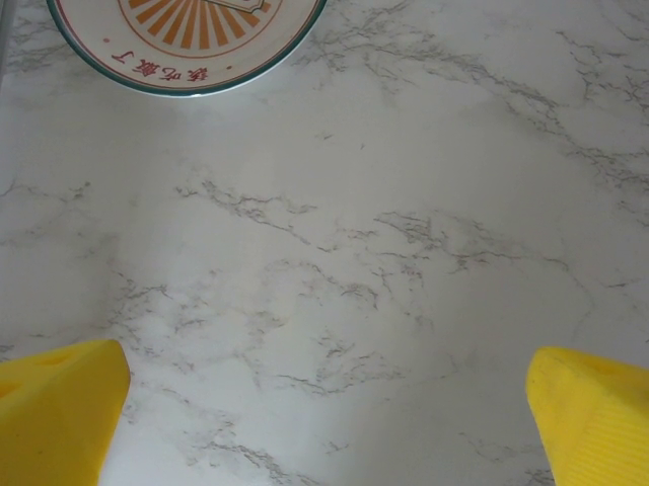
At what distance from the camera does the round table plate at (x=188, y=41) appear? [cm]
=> 27.9 centimeters, roughly.
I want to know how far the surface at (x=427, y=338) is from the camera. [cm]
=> Roughly 26.2 centimeters from the viewpoint.
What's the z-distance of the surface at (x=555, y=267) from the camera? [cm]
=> Roughly 26.3 centimeters from the viewpoint.
